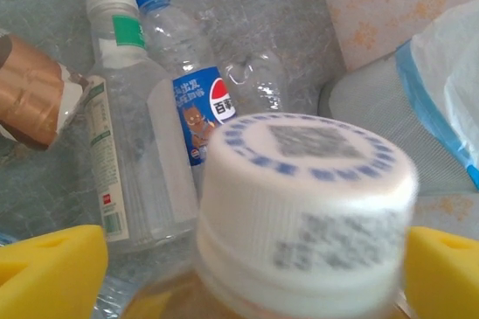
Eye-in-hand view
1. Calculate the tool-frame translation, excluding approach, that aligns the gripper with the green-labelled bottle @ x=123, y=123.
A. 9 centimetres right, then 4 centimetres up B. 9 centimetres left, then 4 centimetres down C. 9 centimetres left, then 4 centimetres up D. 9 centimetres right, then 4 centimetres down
B. 9 centimetres left, then 4 centimetres down
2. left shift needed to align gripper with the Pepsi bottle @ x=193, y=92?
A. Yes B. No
A. Yes
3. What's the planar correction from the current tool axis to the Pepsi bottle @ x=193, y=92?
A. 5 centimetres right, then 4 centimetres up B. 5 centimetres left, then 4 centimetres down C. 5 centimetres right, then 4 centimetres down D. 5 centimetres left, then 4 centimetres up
B. 5 centimetres left, then 4 centimetres down
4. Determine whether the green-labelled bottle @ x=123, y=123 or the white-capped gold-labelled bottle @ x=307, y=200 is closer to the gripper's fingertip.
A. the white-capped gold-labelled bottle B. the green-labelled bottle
A. the white-capped gold-labelled bottle
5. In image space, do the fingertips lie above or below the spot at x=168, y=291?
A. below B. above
B. above
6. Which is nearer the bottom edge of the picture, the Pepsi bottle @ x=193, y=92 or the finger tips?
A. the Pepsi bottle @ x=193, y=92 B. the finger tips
B. the finger tips
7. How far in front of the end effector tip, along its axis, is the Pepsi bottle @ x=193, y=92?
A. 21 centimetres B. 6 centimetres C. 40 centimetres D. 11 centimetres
A. 21 centimetres
